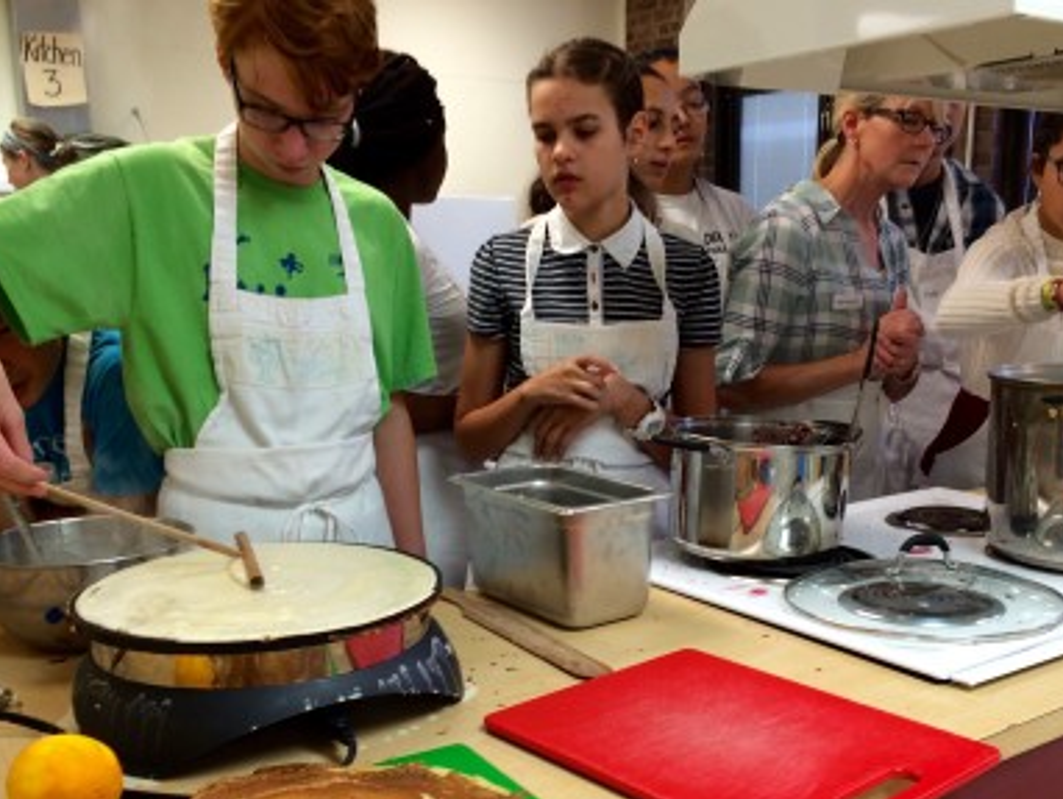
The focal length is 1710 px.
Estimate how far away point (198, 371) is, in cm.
220.9
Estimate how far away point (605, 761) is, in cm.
168.3
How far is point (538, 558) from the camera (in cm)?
207.3
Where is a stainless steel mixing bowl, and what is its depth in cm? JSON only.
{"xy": [57, 572], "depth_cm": 190.0}
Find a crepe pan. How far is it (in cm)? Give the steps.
Location: (257, 661)
Edge pixels: (76, 677), (441, 627)
Size in pixels = √((441 − 76)² + (677 − 627)²) = 368 px
Real size ≈ 35.8 cm
Distance = focal length × real size / size in pixels = 1710 × 35.8 / 368 = 166.4 cm
